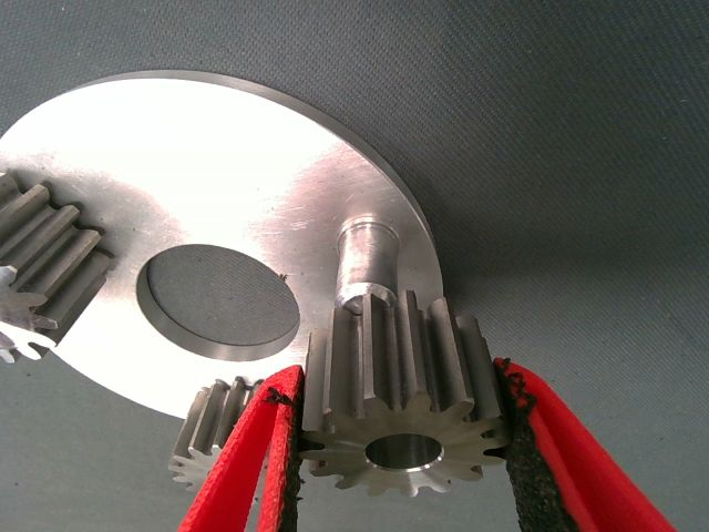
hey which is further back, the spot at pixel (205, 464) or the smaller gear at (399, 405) the spot at pixel (205, 464)
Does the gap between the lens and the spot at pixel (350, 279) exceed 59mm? yes
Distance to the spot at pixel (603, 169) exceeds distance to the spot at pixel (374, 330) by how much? 23mm
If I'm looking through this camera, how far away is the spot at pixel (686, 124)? 98mm
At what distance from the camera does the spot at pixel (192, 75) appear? 90mm
